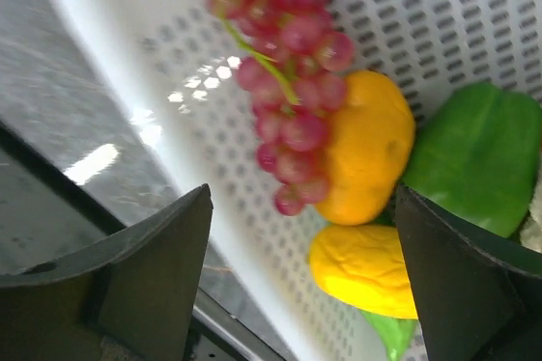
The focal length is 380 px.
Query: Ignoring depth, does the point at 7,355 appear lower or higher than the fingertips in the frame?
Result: Lower
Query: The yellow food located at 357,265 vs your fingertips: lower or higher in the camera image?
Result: Lower
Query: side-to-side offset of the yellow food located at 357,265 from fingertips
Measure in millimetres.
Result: Right 30 mm
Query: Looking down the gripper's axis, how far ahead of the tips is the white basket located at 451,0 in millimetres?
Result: 127 mm
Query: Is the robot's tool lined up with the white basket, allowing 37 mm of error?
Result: No
